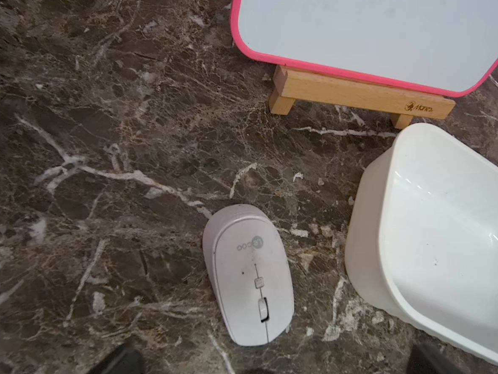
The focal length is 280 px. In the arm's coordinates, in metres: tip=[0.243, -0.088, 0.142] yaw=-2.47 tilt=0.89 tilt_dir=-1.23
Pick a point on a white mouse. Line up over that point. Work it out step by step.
White mouse: pixel (243, 247)
Going straight down, the gripper lands at: (209, 332)
Gap right in the picture ≈ 0.013 m
Gap up in the picture ≈ 0.052 m
Picture right, in the arm's axes = (cos(yaw), sin(yaw)) = (cos(-2.47), sin(-2.47)) = (-0.783, -0.622)
Picture up, in the arm's axes = (-sin(yaw), cos(yaw)) = (0.622, -0.783)
Move = gap right · picture right + gap up · picture up = 0.013 · (-0.783, -0.622) + 0.052 · (0.622, -0.783) = (0.022, -0.049) m
Goal = tip + move = (0.243, -0.088) + (0.022, -0.049) = (0.265, -0.137) m
Distance to move = √(0.022² + (-0.049)²) = 0.054 m
Lined up already (within 0.02 m)? 0.054 ≥ 0.02, so no
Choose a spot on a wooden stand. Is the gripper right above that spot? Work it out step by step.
Wooden stand: pixel (297, 84)
Going straight down, the gripper lands at: (209, 332)
Gap right in the picture ≈ 0.044 m
Gap up in the picture ≈ 0.172 m
Picture right, in the arm's axes = (cos(yaw), sin(yaw)) = (cos(-2.47), sin(-2.47)) = (-0.783, -0.622)
Picture up, in the arm's axes = (-sin(yaw), cos(yaw)) = (0.622, -0.783)
Move = gap right · picture right + gap up · picture up = 0.044 · (-0.783, -0.622) + 0.172 · (0.622, -0.783) = (0.073, -0.162) m
Goal = tip + move = (0.243, -0.088) + (0.073, -0.162) = (0.316, -0.250) m
Distance to move = √(0.073² + (-0.162)²) = 0.178 m
Lined up (within 0.02 m)? 0.178 ≥ 0.02, so no
